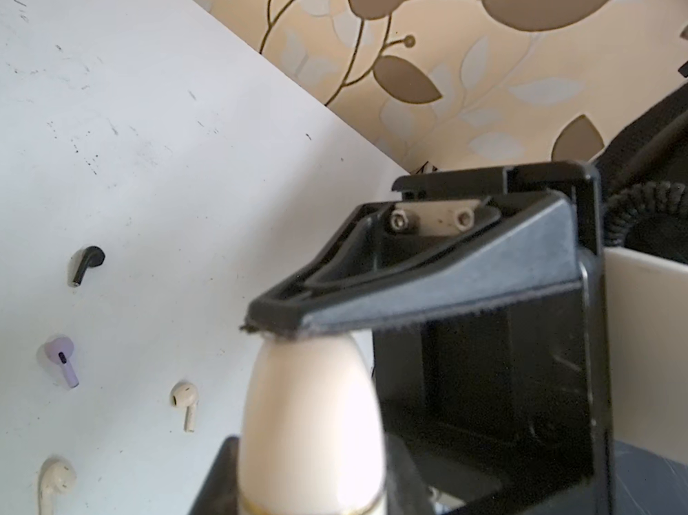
how much do we shift the wrist sideways to center the fingers on the lilac earbud @ x=60, y=349
(Unit: millimeters) A rough figure will do. It comes to 168 mm to the left.
Depth estimate for the lilac earbud @ x=60, y=349, please. (Unit: millimeters) A rough figure will do. The lilac earbud @ x=60, y=349 sits about 310 mm away.
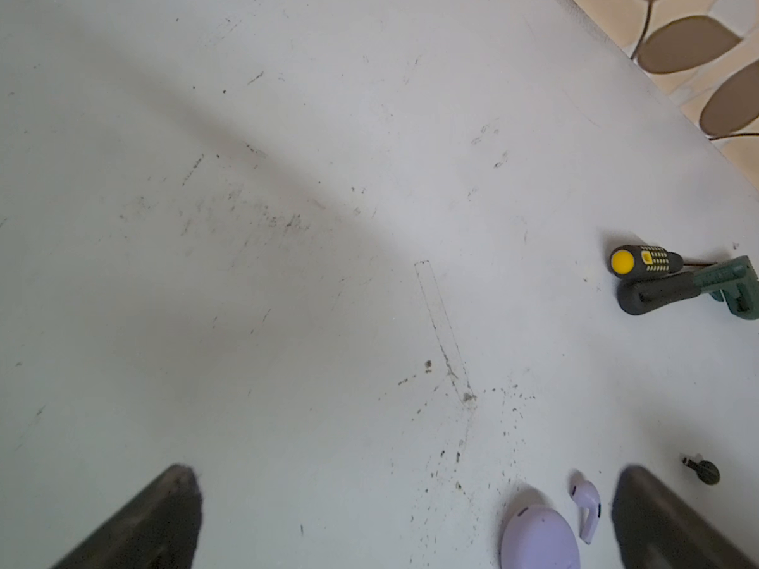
how much do we shift the wrist sideways to center the fingers on the lilac earbud @ x=584, y=494
(Unit: millimeters) A rough figure will do. It comes to 114 mm to the right.
Depth estimate for the lilac earbud @ x=584, y=494, please. (Unit: millimeters) A rough figure will do. The lilac earbud @ x=584, y=494 sits about 269 mm away.
